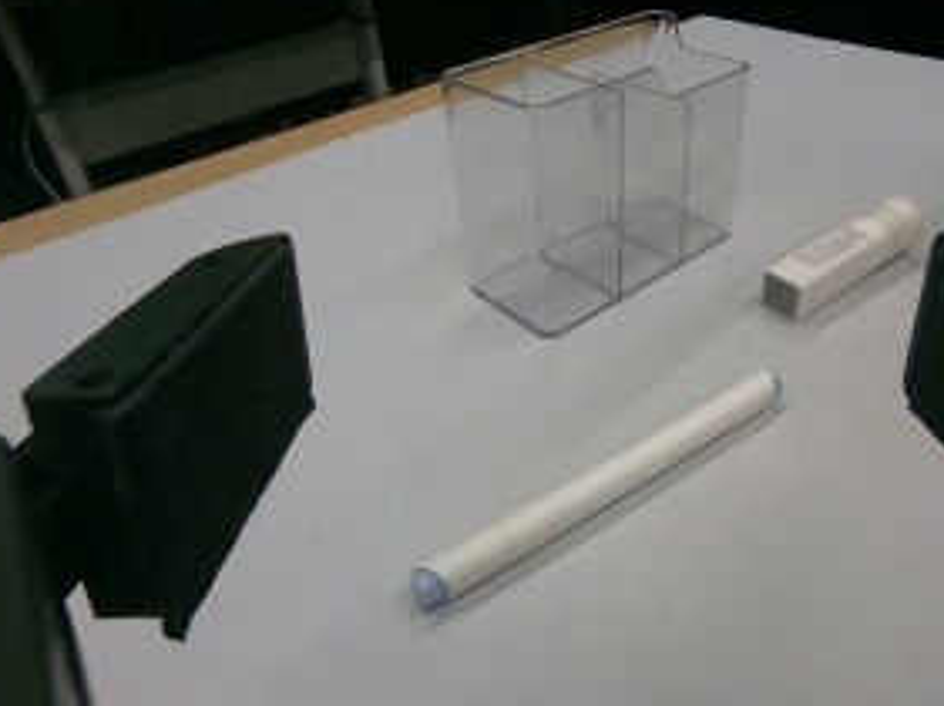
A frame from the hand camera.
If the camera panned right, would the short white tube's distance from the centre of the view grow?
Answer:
No
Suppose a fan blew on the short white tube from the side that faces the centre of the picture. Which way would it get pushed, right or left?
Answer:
Right
